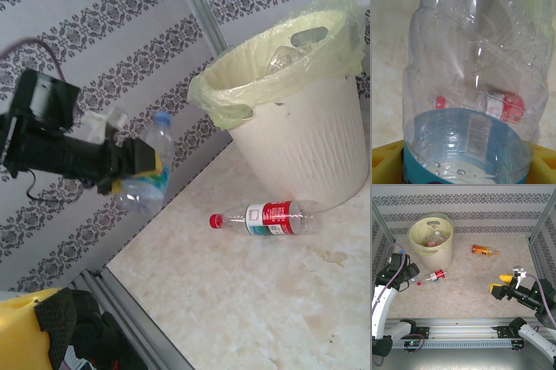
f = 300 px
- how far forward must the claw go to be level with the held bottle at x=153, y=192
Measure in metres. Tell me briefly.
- Approximately 0.380 m.
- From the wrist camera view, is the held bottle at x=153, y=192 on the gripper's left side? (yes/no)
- Yes.
